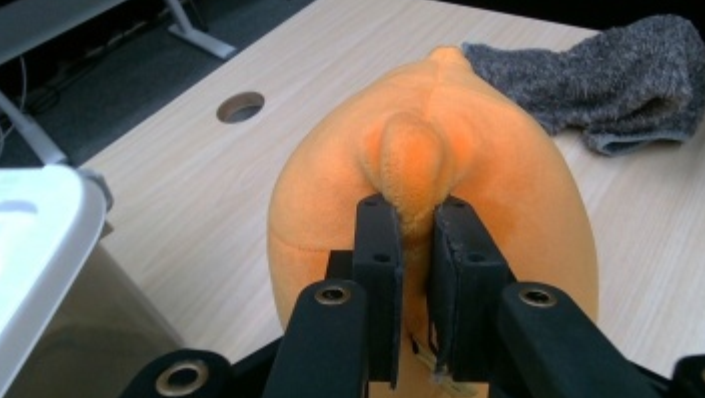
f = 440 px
Prompt: 4000 millimetres: is the spot at pixel [93, 113] farther than that from the camera?
Options: No | Yes
Response: No

Prompt: 200 millimetres: is the orange plush toy at [431, 199] farther than that from the camera?
Options: Yes | No
Response: No

Prompt: 50 millimetres: is the spot at pixel [337, 275] farther than that from the camera?
Options: Yes | No
Response: Yes

